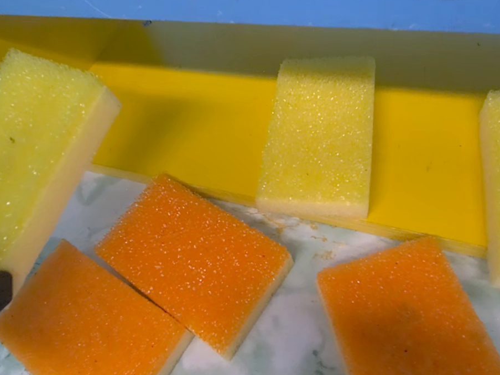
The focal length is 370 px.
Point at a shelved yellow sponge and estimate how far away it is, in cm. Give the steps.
Pixel: (318, 144)
Edges: (268, 132), (371, 139)
Span in pixels = √((371 − 268)² + (139 − 132)²) = 103 px
Real span ≈ 6.6 cm
Depth = focal length × real span / span in pixels = 370 × 6.6 / 103 = 23.7 cm
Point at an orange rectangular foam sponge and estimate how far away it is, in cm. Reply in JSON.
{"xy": [425, 370], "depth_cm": 17.9}
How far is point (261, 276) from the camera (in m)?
0.22
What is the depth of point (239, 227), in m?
0.24
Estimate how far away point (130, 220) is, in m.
0.26
